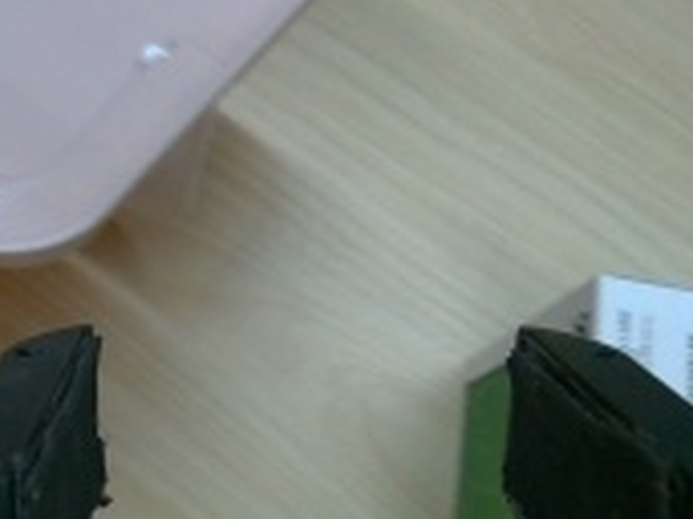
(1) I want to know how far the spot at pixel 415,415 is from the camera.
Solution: It's 304 millimetres away.
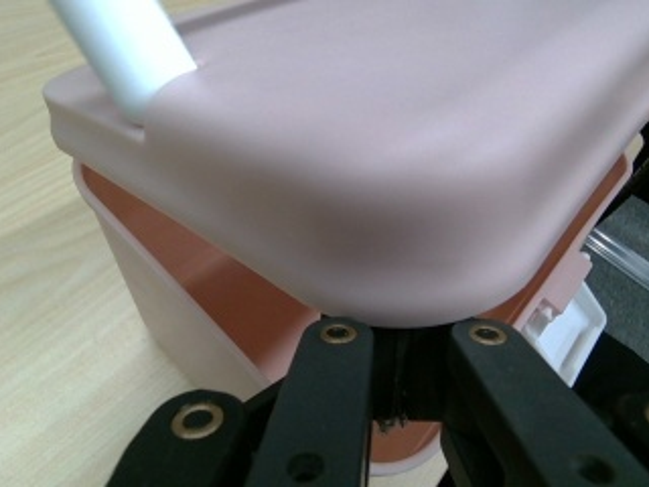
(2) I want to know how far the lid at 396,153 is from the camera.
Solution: It's 72 millimetres away.
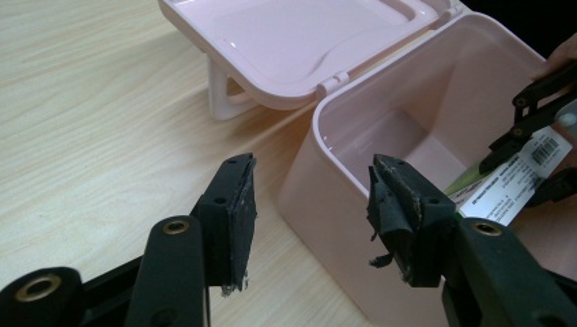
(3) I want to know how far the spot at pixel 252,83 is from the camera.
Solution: It's 183 millimetres away.
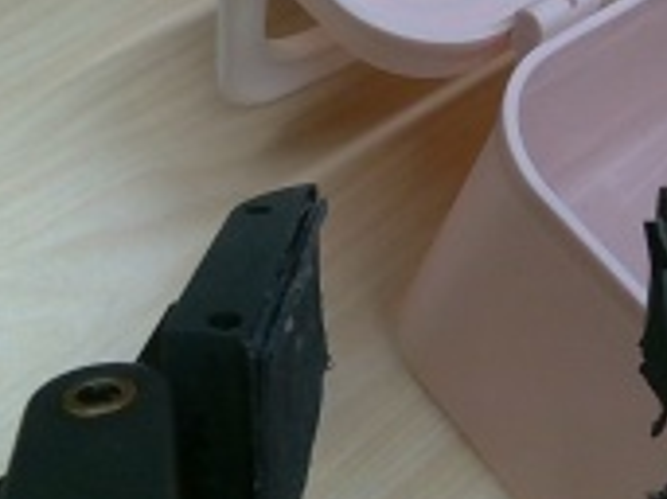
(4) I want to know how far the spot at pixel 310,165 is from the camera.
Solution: It's 300 millimetres away.
